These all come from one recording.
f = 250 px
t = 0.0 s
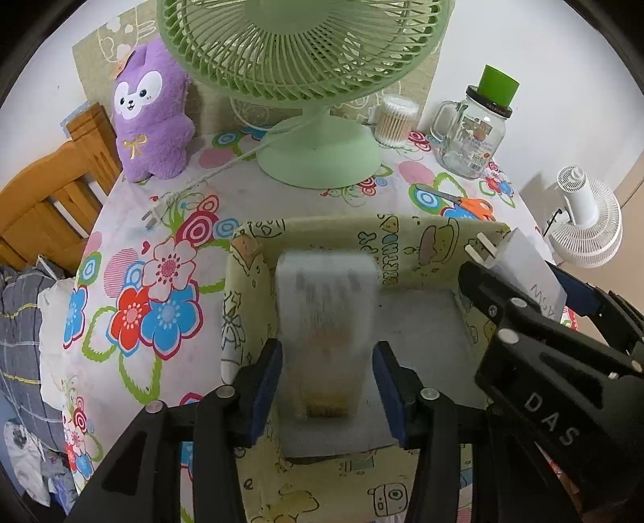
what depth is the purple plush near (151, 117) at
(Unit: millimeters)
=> It's roughly 206mm from the lens.
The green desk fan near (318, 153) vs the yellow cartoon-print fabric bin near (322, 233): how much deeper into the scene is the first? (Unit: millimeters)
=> About 145mm.
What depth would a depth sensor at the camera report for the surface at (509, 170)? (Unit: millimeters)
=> Its depth is about 483mm.
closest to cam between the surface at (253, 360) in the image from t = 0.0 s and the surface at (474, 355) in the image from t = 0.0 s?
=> The surface at (253, 360) in the image from t = 0.0 s sits closer.
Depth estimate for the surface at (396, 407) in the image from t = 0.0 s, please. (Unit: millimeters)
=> Estimated at 72mm.
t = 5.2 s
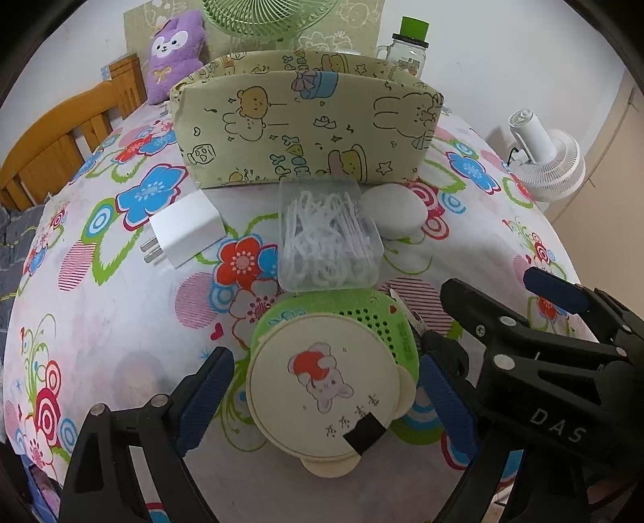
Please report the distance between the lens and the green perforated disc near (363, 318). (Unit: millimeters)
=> 139mm, roughly.
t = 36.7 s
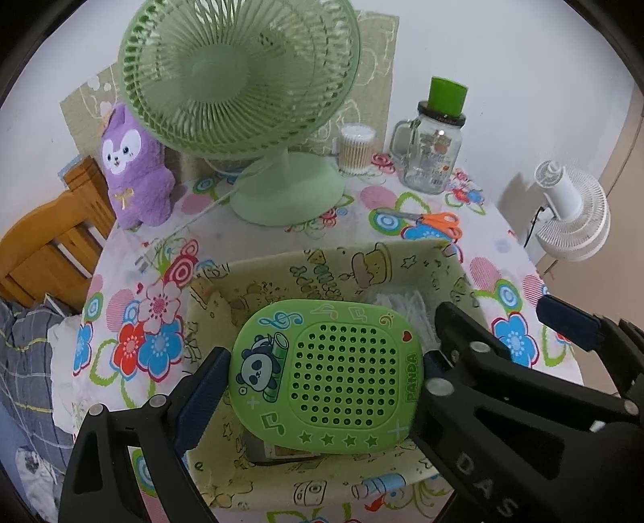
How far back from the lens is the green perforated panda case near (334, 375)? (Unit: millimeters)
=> Around 106mm.
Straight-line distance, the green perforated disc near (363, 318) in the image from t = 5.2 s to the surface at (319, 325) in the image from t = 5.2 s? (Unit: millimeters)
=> Just about 29mm.
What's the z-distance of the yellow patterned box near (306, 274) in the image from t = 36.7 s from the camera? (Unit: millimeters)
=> Its depth is about 181mm.
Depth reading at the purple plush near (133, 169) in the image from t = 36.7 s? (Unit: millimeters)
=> Depth: 256mm.
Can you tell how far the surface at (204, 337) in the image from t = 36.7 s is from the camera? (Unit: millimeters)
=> Maybe 152mm.
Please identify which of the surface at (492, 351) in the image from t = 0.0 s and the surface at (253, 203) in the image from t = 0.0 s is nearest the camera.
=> Looks like the surface at (492, 351) in the image from t = 0.0 s.
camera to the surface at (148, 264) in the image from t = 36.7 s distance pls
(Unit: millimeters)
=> Its depth is about 293mm.
